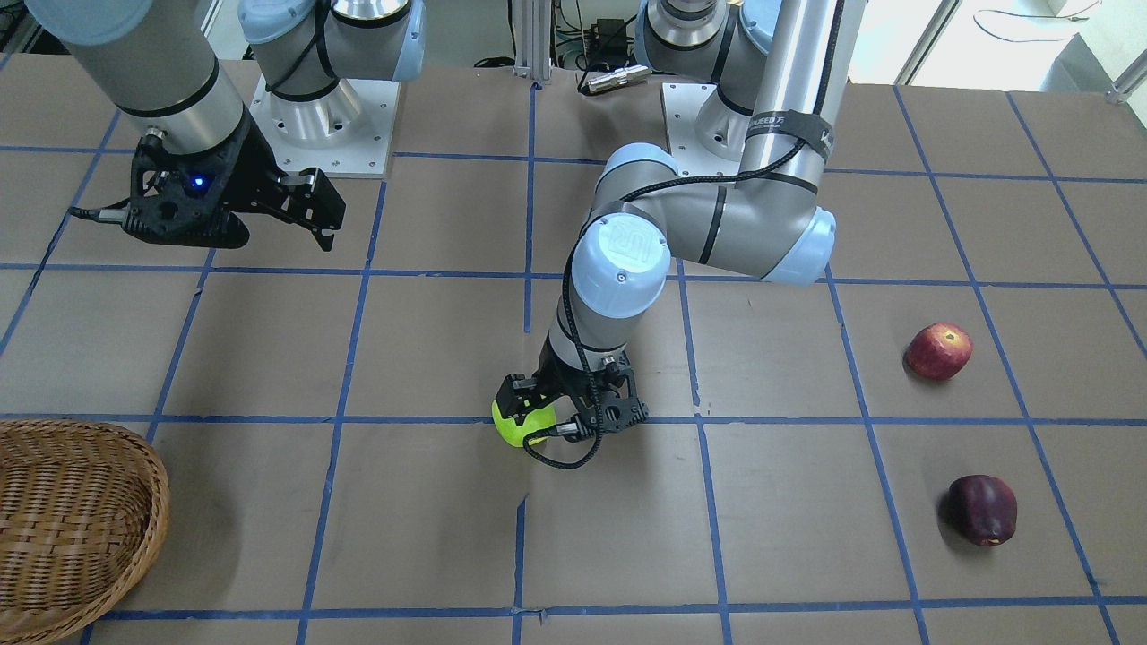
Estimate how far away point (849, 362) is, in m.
0.920
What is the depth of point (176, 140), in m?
0.445
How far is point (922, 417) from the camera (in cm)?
87.9
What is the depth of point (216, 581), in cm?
73.7
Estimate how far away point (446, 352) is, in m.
0.901
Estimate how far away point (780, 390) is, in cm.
89.7
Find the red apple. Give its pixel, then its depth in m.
(935, 351), 0.870 m
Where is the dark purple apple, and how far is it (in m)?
(983, 508), 0.757 m
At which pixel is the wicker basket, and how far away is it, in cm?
(85, 505), 75.0 cm
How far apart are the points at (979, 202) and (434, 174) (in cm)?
95.0
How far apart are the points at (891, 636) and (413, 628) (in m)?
0.561
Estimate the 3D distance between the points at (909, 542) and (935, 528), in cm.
4.1
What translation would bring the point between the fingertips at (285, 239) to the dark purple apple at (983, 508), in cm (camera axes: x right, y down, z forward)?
78.9, 30.9, 12.5
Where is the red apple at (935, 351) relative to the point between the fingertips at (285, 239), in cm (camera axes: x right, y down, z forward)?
79.6, 12.3, 23.8
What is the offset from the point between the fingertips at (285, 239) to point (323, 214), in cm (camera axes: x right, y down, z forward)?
6.6, -1.3, -6.8
